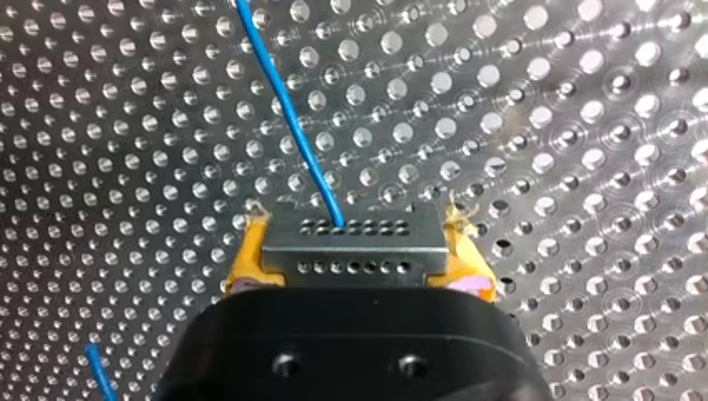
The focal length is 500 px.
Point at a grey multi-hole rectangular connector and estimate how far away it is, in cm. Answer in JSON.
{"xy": [386, 251], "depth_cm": 11.5}
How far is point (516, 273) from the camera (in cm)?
24.0
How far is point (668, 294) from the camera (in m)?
0.222
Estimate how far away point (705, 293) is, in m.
0.217
